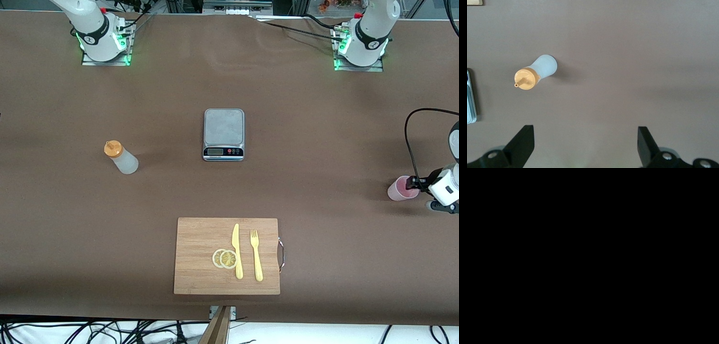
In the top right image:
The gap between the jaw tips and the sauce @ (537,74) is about 12.4 inches.
